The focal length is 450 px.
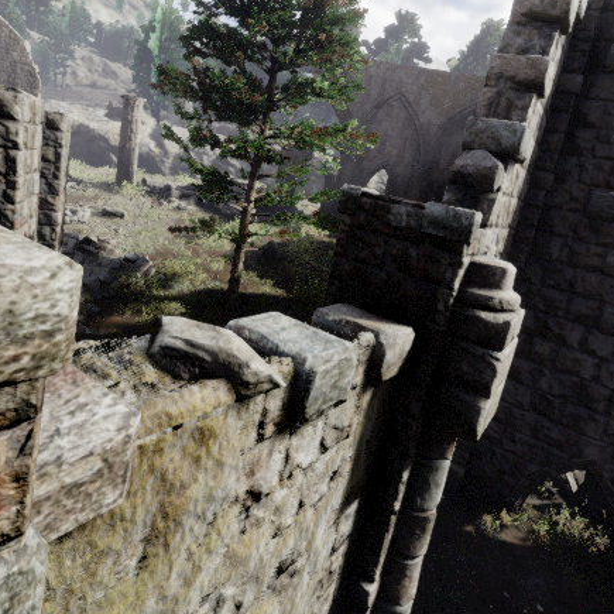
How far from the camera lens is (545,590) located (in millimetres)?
8363

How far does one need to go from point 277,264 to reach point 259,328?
15.8m

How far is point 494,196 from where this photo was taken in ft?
19.8

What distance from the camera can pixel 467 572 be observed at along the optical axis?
8.35 meters

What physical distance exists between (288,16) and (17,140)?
337 inches

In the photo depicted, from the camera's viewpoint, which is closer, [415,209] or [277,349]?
[277,349]

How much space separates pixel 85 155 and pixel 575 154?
3610 centimetres

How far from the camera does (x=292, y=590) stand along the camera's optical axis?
4.01m

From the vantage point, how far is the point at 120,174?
77.4ft

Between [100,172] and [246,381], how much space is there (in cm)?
3158

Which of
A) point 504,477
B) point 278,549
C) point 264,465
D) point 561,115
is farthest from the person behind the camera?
point 504,477

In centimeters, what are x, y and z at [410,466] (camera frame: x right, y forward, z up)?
(105, 489, -162)

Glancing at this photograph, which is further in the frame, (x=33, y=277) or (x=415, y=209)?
(x=415, y=209)

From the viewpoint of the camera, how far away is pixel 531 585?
8397mm

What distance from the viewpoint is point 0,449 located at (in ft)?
3.49

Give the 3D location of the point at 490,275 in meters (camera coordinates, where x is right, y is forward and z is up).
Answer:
(1.72, 4.34, 0.31)

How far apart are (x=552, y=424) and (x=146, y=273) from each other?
12.6 meters

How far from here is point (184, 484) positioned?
7.33 ft

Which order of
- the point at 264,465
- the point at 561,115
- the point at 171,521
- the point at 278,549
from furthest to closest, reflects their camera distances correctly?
1. the point at 561,115
2. the point at 278,549
3. the point at 264,465
4. the point at 171,521

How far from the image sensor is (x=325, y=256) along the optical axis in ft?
68.4

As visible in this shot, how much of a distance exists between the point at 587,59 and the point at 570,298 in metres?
4.14

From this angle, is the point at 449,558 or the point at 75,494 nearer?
the point at 75,494

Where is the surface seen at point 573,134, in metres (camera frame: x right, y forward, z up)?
(4.68, 7.95, 3.06)
